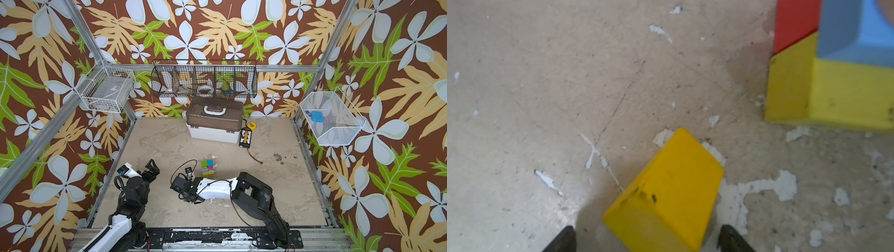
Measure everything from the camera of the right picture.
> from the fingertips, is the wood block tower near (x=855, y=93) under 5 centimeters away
no
